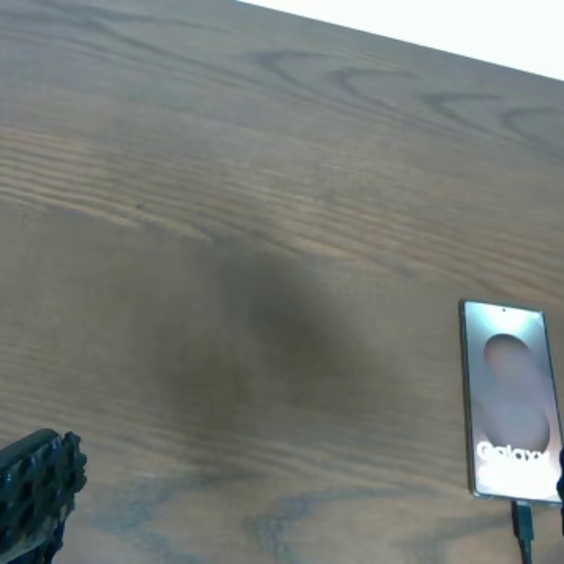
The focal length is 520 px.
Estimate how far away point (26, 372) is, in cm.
35.1
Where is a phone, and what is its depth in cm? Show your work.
Location: (512, 413)
Edge pixels: (507, 307), (517, 498)
Span in the image = sqrt((517 - 507)**2 + (498 - 307)**2) = 191 px
True span ~ 15.7 cm
Distance = focal length * true span / span in the image = 520 * 15.7 / 191 = 42.7 cm
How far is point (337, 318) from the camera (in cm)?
42.1
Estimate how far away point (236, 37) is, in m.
0.57
